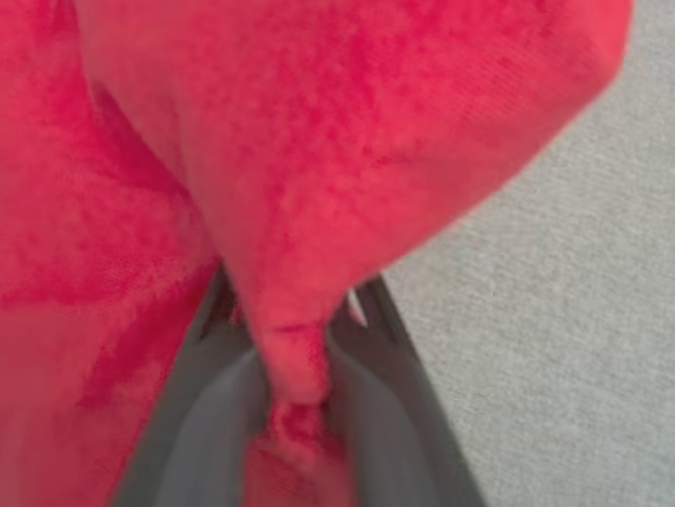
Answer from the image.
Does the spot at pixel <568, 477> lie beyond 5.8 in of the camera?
Yes.
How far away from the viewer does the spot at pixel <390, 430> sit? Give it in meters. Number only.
0.071
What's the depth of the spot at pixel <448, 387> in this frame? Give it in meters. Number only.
0.243
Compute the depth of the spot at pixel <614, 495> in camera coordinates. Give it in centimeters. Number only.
25.9
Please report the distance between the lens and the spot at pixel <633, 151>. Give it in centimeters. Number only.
28.7
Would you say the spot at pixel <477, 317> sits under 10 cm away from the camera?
No.
